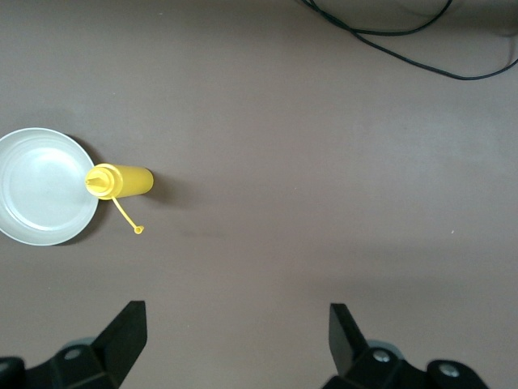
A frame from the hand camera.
- In the wrist view, how should the gripper be shifted to sit in line with the yellow squeeze bottle located at <108, 181> (cm)? Round it.
- Left by 18 cm / up by 5 cm.
